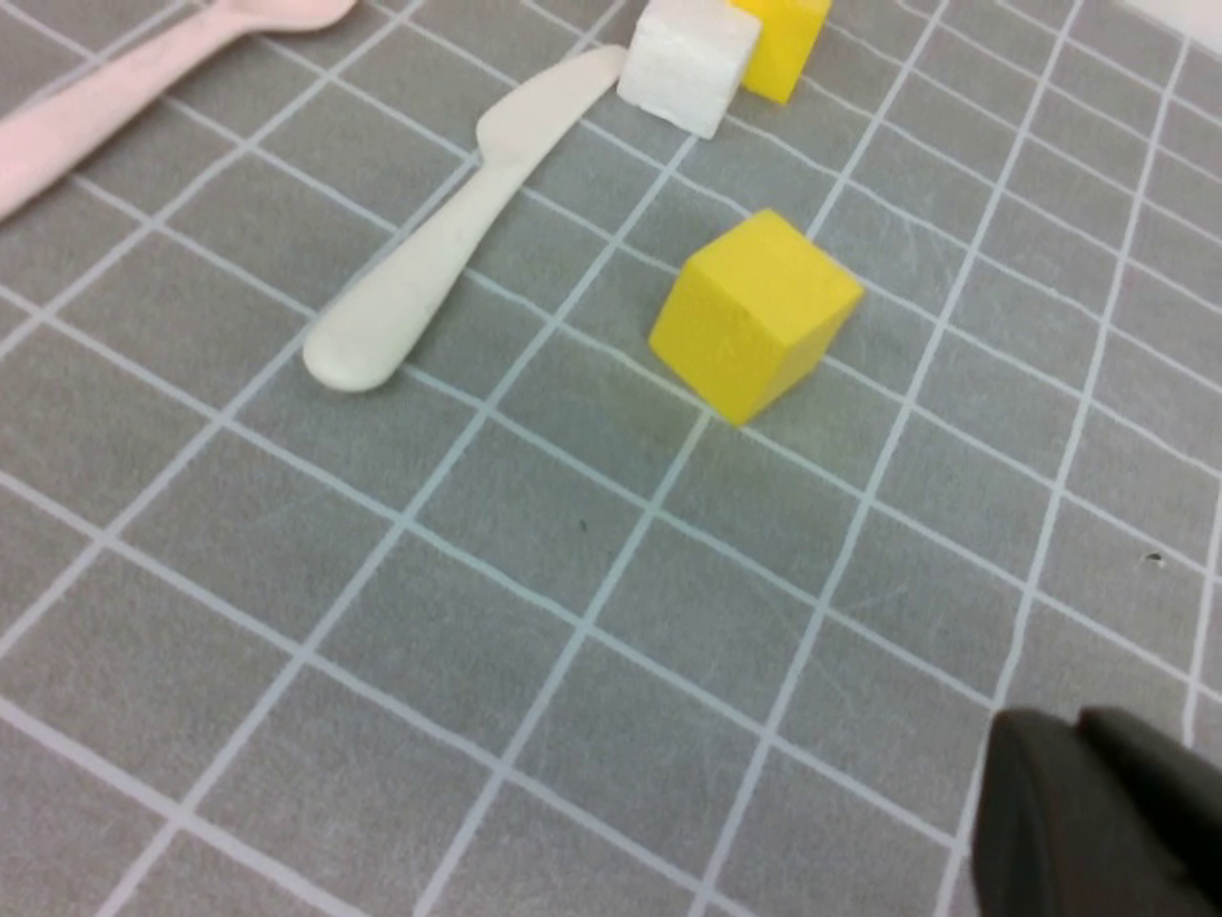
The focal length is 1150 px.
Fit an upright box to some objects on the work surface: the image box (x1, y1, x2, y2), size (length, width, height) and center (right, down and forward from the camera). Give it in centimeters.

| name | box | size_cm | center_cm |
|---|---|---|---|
| yellow cube | [649, 210, 865, 424] | [3.8, 3.5, 3.6] | [3.7, -3.5, 30.9] |

